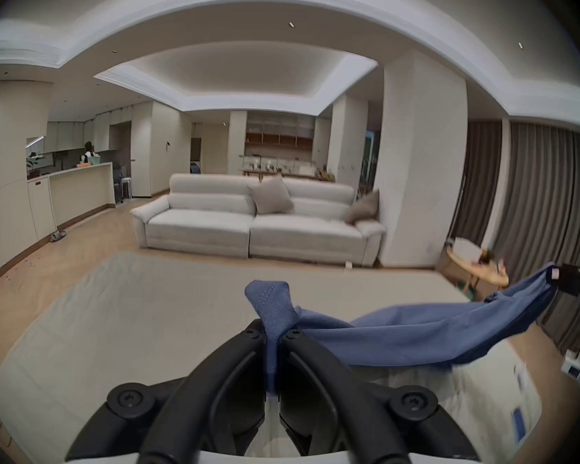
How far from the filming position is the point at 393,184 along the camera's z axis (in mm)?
1771

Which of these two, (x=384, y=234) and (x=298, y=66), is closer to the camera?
(x=384, y=234)

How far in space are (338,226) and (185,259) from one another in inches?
62.63

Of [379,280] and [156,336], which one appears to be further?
[379,280]

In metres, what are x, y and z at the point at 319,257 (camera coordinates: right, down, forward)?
(0.293, 0.251, 1.927)

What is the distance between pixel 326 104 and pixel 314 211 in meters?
3.23

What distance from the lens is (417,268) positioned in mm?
1940

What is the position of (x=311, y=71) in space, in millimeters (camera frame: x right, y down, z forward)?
(434, -2823, 2749)

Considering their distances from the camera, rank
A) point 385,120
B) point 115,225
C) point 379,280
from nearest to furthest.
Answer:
point 379,280, point 385,120, point 115,225

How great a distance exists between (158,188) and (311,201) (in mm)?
4102

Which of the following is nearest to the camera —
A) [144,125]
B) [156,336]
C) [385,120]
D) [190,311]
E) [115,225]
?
[156,336]

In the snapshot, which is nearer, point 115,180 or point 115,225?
point 115,225

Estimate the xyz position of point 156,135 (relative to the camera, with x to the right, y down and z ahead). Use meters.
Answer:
(-3.153, -2.353, 3.650)

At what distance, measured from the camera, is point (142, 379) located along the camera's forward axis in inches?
12.06

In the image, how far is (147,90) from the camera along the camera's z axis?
2606mm

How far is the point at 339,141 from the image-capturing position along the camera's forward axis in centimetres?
338.9

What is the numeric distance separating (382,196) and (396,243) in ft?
1.75

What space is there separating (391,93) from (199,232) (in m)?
2.49

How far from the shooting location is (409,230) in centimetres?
174.7

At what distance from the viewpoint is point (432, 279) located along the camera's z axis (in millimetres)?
952

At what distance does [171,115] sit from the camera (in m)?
4.07

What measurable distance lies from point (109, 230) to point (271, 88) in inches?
167.39

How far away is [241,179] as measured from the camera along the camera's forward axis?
2263 mm
